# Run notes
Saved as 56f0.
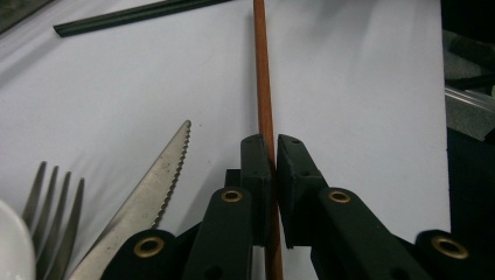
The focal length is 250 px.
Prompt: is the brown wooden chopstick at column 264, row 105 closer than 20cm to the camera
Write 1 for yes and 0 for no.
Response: 1

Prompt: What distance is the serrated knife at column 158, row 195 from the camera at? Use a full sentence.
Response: The serrated knife at column 158, row 195 lies at roughly 11.1cm from the camera.

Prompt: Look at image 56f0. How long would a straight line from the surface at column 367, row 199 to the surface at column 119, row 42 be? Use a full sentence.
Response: The surface at column 119, row 42 lies at a distance from the surface at column 367, row 199 of about 16.7cm.

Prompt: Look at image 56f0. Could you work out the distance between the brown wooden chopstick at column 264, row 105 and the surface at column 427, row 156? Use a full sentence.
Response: The Euclidean distance from the brown wooden chopstick at column 264, row 105 to the surface at column 427, row 156 measures 9.4cm.

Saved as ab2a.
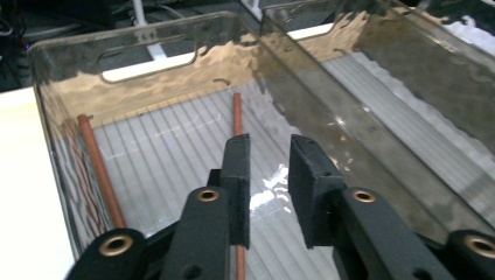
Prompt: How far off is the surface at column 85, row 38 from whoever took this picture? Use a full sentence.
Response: The surface at column 85, row 38 lies at roughly 18.1cm from the camera.

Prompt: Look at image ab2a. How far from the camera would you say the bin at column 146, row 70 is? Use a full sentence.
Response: The bin at column 146, row 70 has a depth from the camera of 22.9cm.

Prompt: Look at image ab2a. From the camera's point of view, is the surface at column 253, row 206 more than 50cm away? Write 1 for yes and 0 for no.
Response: 0

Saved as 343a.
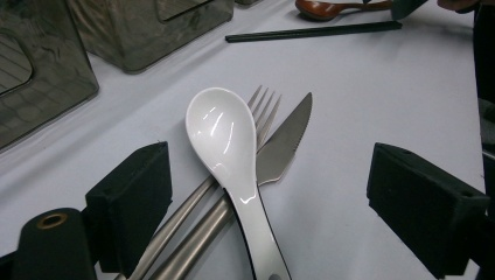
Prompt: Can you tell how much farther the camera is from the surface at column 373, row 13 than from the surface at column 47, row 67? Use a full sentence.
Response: In this image, the surface at column 373, row 13 is behind the surface at column 47, row 67 by roughly 20.8cm.

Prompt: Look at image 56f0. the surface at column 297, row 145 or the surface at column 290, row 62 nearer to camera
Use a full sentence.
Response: From the camera's viewpoint, the closer of the surface at column 297, row 145 and the surface at column 290, row 62 is the surface at column 297, row 145.

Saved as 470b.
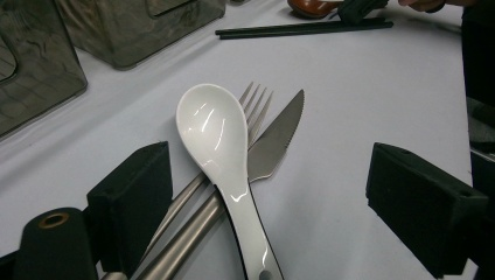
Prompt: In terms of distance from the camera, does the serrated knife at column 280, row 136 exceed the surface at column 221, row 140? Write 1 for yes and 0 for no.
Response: 1

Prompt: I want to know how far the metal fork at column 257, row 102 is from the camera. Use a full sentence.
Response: The camera is separated from the metal fork at column 257, row 102 by 19.8cm.

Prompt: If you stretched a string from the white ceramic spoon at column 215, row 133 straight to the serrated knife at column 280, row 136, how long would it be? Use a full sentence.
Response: The 3D distance between the white ceramic spoon at column 215, row 133 and the serrated knife at column 280, row 136 comes to 4.9cm.

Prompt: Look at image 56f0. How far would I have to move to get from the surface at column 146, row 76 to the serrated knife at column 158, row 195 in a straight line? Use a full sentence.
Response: The serrated knife at column 158, row 195 lies at a distance from the surface at column 146, row 76 of about 7.2cm.

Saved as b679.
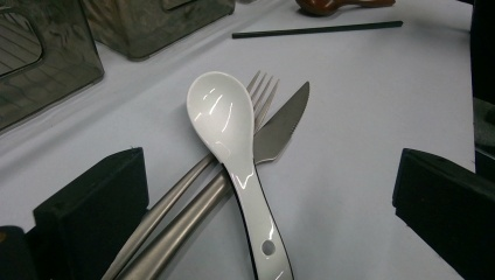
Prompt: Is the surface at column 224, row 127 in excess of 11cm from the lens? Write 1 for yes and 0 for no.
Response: 1

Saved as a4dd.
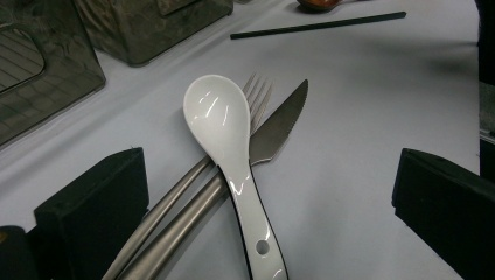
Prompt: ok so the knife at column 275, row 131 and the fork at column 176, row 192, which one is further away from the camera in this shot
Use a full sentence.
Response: Depth comparison of the knife at column 275, row 131 and the fork at column 176, row 192: the farther is the knife.

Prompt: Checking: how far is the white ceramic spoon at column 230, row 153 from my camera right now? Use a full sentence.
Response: The white ceramic spoon at column 230, row 153 is at a depth of 14.8cm.

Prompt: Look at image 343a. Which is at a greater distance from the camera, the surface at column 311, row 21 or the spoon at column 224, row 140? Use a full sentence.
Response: Of the pair the surface at column 311, row 21 and the spoon at column 224, row 140, the one farther out is the surface at column 311, row 21.

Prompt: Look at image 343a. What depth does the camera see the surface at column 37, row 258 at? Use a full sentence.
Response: From where the picture was taken, the surface at column 37, row 258 is about 4.8cm away.

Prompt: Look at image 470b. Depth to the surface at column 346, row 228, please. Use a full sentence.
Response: Judging by eye, the surface at column 346, row 228 is 13.9cm from the camera.

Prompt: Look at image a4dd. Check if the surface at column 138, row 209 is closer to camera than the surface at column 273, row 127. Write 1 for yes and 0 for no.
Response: 1

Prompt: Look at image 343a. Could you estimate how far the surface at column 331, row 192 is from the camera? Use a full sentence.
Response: The surface at column 331, row 192 is at a depth of 15.4cm.

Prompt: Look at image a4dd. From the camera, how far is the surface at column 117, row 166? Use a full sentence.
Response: From the lens, the surface at column 117, row 166 is about 7.3cm away.

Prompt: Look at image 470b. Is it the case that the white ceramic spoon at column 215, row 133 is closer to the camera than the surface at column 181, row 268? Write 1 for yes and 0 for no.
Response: 0

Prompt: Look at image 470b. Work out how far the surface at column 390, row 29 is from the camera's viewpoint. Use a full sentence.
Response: The surface at column 390, row 29 is at a depth of 32.8cm.

